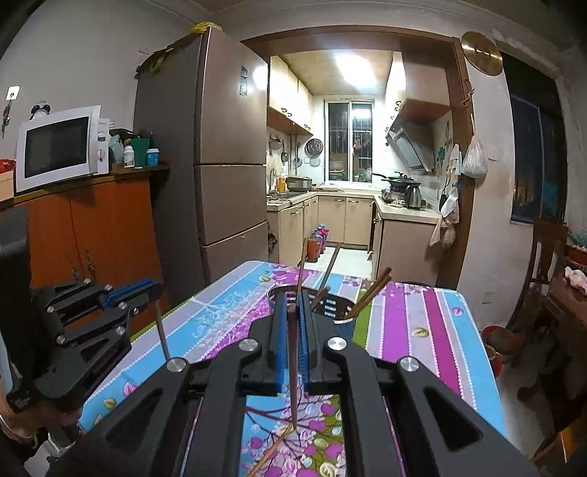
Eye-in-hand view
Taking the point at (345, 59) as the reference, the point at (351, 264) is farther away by 78 centimetres.
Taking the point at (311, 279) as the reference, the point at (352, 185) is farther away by 266 centimetres.
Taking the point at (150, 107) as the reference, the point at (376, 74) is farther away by 121 centimetres.
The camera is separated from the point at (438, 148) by 170 centimetres.
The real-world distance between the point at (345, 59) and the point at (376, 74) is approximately 51 centimetres.
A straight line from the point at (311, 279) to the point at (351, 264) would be 203 centimetres long.
